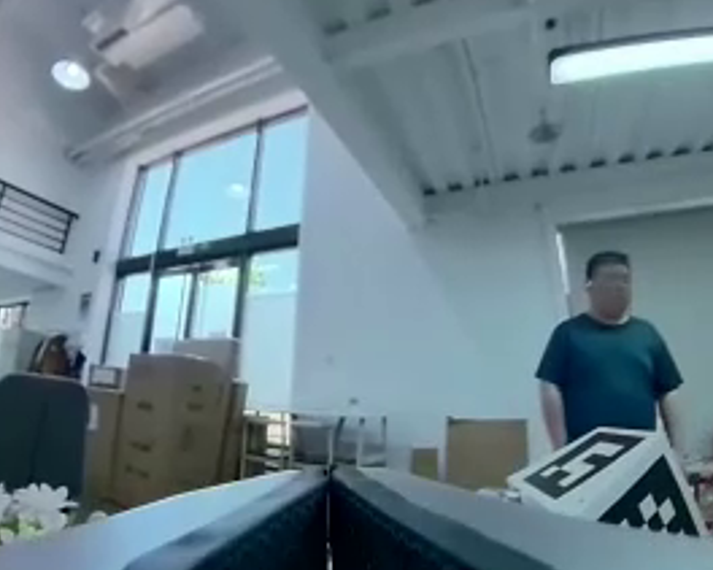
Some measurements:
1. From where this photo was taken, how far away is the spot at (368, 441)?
3264 mm
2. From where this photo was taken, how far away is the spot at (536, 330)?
3387 mm
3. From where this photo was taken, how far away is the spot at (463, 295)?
3656 mm
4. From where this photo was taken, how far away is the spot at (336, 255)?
4149 mm
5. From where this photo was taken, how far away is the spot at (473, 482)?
3114 mm
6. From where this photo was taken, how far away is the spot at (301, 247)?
4313 mm
